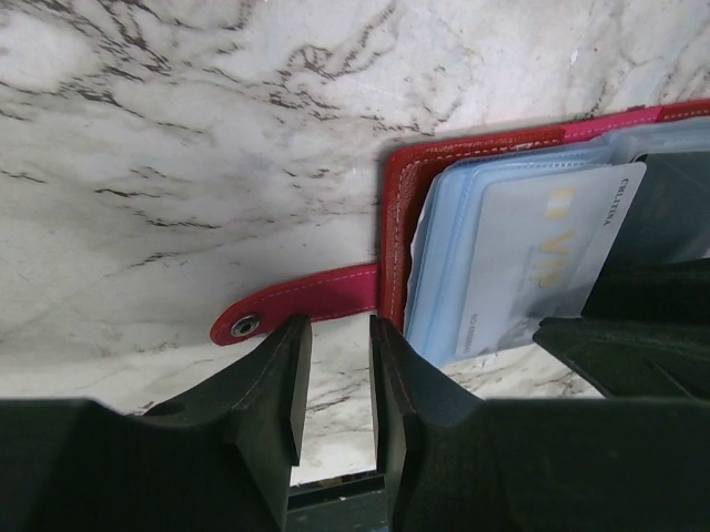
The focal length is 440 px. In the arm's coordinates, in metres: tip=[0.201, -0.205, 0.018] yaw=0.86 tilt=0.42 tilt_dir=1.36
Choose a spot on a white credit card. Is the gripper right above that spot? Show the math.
White credit card: at (548, 227)
Spot straight below the gripper: (333, 314)
Error right in the picture ~ 0.072 m
Error up in the picture ~ 0.028 m
Picture right, in the arm's axes = (cos(yaw), sin(yaw)) = (cos(0.86), sin(0.86)) = (0.652, 0.758)
Picture up, in the arm's axes = (-sin(yaw), cos(yaw)) = (-0.758, 0.652)
Move = error right * picture right + error up * picture up = 0.072 * (0.652, 0.758) + 0.028 * (-0.758, 0.652) = (0.026, 0.073) m
Target = tip + move = (0.201, -0.205) + (0.026, 0.073) = (0.227, -0.132) m
Length of the move = sqrt(0.026**2 + 0.073**2) = 0.077 m
Lined up (within 0.02 m)? 0.077 >= 0.02, so no
